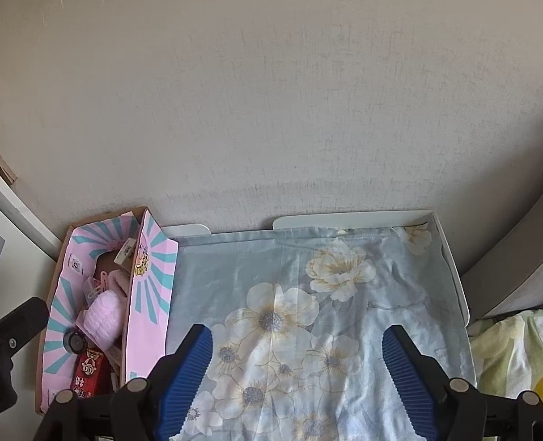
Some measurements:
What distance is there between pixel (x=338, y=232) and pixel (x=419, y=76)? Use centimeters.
around 26.7 cm
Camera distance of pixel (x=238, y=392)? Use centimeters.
around 30.1 cm
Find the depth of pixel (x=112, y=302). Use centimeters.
around 28.7 cm
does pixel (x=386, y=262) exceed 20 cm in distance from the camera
yep
